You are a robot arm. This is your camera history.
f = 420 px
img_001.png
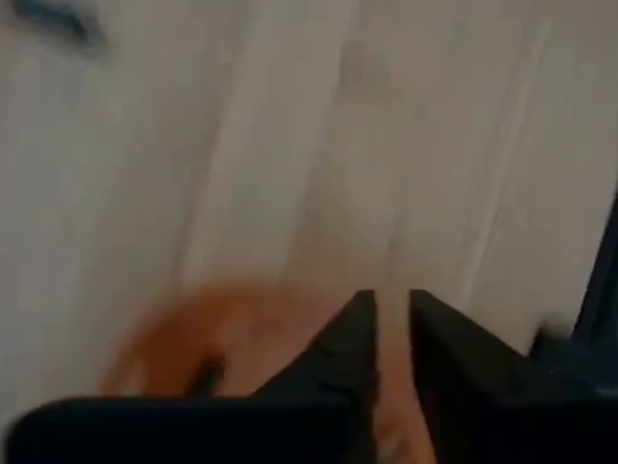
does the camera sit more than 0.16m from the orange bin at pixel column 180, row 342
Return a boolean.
True
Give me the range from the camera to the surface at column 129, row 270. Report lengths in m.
About 0.203m.
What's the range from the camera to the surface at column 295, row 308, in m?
About 0.202m.
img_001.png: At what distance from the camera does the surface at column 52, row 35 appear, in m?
About 0.197m.
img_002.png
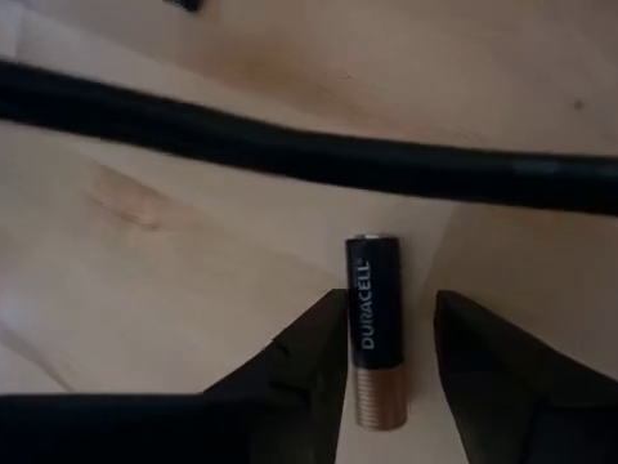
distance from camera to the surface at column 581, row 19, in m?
About 0.070m.
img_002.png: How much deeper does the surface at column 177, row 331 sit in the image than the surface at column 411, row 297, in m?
About 0.031m.
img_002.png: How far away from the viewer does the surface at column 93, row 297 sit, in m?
About 0.133m.
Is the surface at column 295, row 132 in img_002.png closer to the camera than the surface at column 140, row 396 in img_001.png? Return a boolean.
True
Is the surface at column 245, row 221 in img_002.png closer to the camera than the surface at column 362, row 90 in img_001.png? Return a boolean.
True
